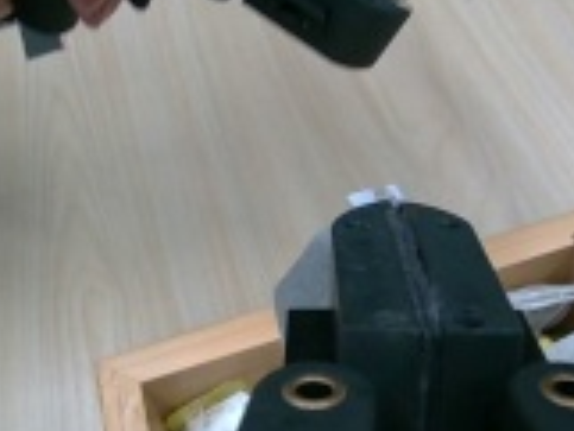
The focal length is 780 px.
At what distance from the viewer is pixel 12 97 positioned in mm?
422

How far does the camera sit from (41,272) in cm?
34.6

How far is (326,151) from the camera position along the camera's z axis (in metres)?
0.368

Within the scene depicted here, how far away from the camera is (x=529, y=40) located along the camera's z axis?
0.397 m

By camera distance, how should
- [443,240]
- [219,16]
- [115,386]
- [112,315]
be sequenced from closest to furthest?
[443,240], [115,386], [112,315], [219,16]

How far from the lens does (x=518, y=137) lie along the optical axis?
35.7 cm

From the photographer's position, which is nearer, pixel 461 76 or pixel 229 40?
pixel 461 76

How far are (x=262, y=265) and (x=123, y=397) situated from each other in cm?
12.2

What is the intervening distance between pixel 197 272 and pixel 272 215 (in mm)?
42

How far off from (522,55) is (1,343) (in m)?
0.282

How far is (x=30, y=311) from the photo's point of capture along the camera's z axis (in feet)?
1.098

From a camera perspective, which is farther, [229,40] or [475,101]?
[229,40]

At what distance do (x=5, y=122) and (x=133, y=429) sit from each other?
24.7 centimetres

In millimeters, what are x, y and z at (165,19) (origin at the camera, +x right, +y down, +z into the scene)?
(-69, -113, 448)

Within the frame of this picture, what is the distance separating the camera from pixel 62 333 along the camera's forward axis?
0.325 m

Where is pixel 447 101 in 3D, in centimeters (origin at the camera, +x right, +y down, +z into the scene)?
(7.9, -5.6, 37.7)

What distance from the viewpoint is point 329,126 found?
378mm

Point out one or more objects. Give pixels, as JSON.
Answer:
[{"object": "thin grey-white tea bag", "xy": [311, 279]}]
